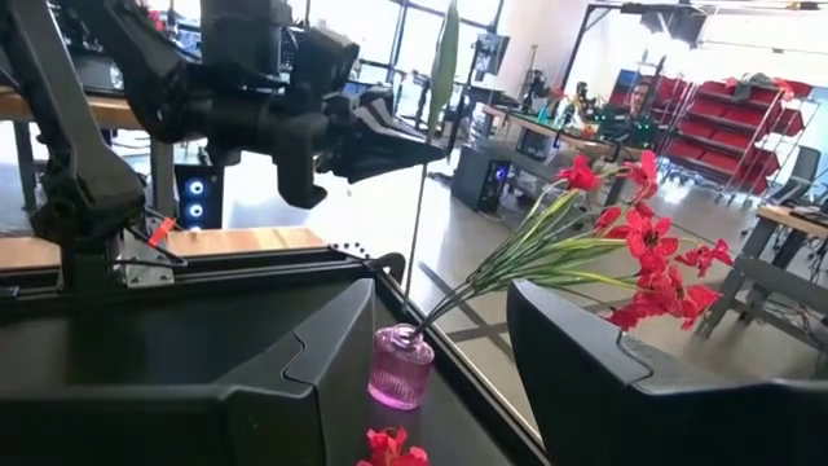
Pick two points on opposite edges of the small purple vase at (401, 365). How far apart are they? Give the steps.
Physical size ≈ 8.7 cm
Endpoints: (396, 407), (406, 324)
Size in pixels = √((406 - 396)² + (407 - 324)²) = 84 px
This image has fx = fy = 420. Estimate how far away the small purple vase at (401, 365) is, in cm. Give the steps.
Depth = focal length × physical size / size in pixels = 420 × 8.7 / 84 = 43.5 cm
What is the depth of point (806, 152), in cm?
437.1
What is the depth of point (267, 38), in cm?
33.3
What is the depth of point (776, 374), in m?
2.21
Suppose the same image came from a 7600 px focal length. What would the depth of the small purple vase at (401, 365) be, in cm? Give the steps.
Depth = focal length × physical size / size in pixels = 7600 × 8.7 / 84 = 787.1 cm
